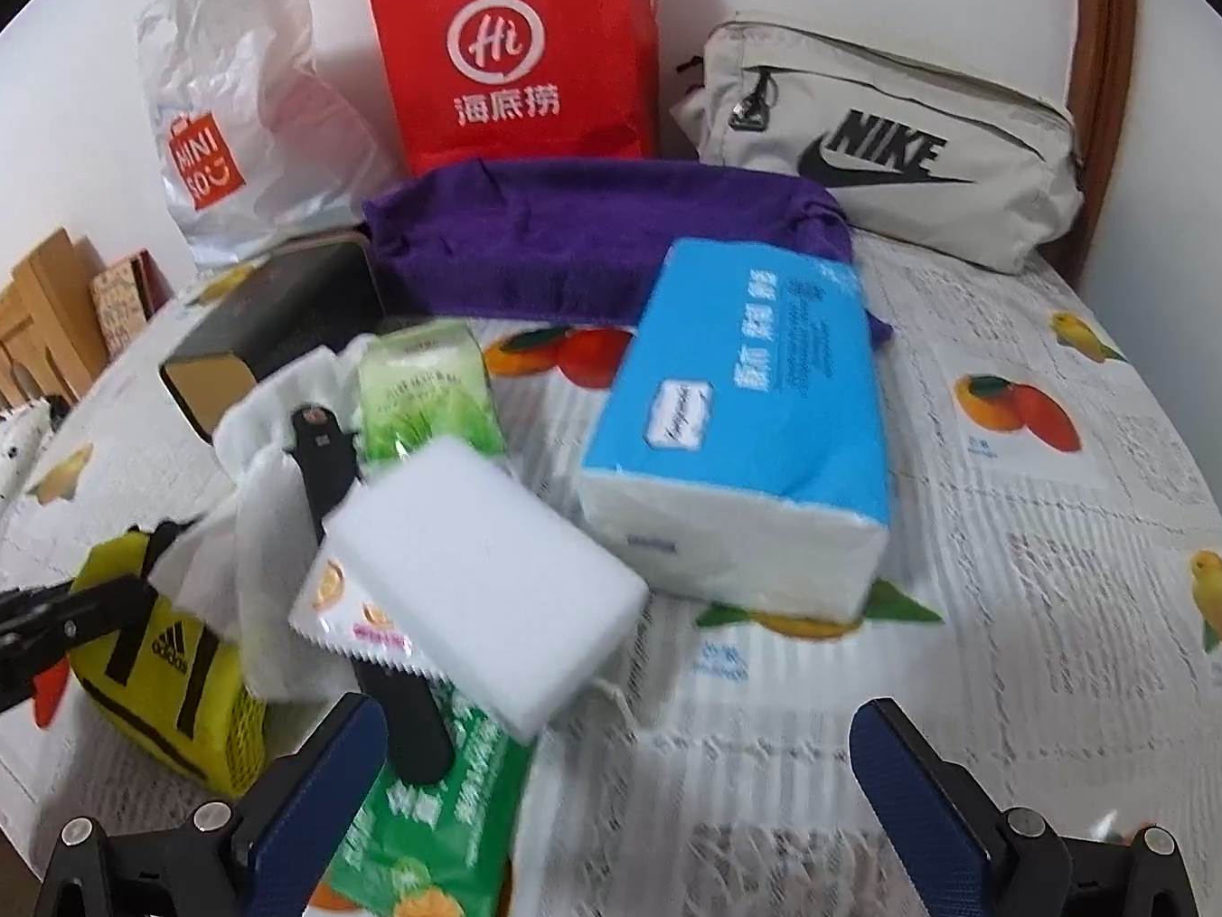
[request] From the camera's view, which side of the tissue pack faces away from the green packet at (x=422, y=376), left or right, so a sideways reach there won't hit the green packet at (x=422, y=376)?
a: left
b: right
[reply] b: right
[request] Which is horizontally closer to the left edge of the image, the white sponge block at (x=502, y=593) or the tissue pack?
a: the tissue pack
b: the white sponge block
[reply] b: the white sponge block
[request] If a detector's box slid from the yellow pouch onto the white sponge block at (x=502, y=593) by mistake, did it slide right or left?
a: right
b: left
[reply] a: right
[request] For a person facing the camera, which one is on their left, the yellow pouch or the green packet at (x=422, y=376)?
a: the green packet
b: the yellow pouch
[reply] a: the green packet
